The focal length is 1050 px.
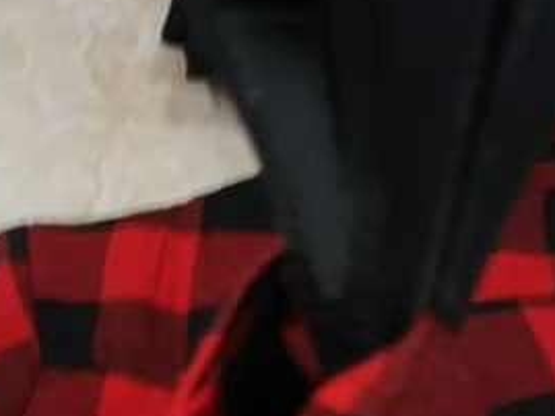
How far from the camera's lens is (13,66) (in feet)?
1.729

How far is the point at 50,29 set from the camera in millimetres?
547

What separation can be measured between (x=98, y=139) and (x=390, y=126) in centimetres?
39.1

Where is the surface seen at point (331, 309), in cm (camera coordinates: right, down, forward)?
(0.7, 1.4, 14.4)

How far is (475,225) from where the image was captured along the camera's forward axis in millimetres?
132

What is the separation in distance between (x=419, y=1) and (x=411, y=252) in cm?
3.2

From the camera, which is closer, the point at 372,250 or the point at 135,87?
the point at 372,250

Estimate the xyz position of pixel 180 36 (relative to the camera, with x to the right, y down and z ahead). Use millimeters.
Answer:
(-47, -83, 503)

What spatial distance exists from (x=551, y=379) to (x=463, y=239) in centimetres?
29.3

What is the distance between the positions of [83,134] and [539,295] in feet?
0.737

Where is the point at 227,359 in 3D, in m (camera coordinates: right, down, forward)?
(-0.007, 0.020, 0.142)

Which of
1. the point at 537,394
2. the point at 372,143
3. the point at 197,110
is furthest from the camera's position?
the point at 197,110

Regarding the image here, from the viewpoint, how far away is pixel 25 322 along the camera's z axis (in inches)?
16.03

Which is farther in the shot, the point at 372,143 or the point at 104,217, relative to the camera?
the point at 104,217

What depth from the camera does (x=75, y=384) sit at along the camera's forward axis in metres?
0.393

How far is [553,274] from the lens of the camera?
17.43 inches

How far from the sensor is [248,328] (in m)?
0.147

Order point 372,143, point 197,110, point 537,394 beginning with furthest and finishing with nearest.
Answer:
point 197,110 > point 537,394 > point 372,143

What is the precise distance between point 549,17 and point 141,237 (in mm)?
336

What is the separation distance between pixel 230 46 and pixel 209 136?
13.99 inches

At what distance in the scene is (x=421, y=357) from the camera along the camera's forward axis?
131mm

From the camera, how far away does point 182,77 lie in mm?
531

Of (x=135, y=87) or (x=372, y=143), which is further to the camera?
(x=135, y=87)
